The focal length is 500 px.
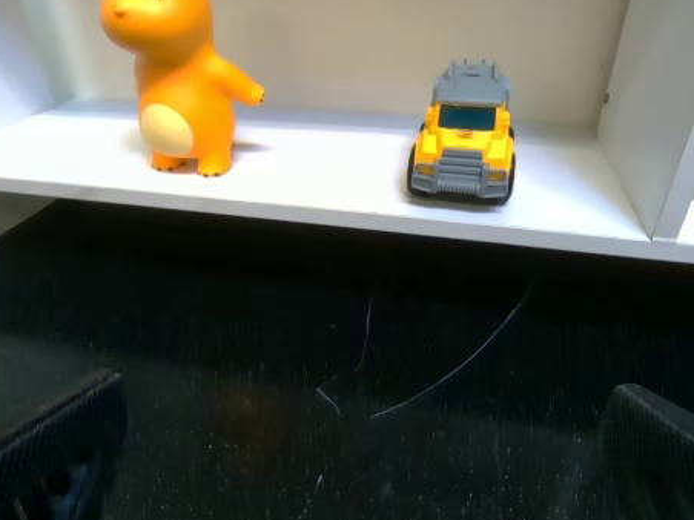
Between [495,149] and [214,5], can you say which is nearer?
[495,149]

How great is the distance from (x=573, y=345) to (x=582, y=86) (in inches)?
8.79

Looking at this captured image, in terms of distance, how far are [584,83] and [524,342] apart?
23.0cm

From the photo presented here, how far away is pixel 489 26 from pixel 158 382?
0.37 meters

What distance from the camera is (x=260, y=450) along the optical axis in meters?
0.27

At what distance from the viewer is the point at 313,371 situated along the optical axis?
0.32 meters

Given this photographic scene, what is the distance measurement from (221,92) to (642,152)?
10.54 inches

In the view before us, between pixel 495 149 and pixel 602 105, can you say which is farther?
pixel 602 105

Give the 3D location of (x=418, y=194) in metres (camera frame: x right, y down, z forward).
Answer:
(0.046, -0.043, 0.321)

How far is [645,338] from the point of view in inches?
13.30

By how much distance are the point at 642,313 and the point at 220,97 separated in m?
0.33

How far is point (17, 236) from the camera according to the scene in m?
0.47

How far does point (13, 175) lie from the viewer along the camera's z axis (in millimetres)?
361

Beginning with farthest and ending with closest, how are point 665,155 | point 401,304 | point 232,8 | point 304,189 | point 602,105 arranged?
point 232,8 → point 602,105 → point 401,304 → point 304,189 → point 665,155

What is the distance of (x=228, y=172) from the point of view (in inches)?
14.12

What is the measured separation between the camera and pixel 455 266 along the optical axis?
1.357ft

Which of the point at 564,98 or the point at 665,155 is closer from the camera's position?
the point at 665,155

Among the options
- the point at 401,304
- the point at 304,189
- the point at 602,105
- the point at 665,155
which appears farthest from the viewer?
the point at 602,105

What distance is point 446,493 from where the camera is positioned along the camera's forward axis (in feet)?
0.81

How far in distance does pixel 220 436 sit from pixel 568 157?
0.31 m

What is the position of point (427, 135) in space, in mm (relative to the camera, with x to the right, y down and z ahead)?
(47, -73, 292)

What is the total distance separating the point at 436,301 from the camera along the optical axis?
0.38 m

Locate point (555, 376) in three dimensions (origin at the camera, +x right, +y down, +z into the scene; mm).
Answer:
(129, 73, 311)
